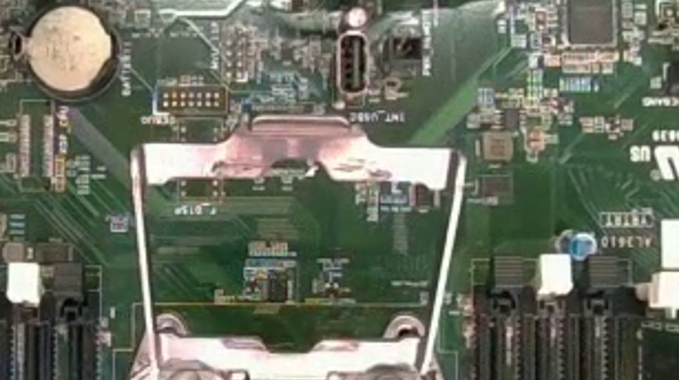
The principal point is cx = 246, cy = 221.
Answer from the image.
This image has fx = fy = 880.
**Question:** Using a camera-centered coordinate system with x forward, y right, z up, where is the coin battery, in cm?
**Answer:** (20.2, -4.0, 3.9)

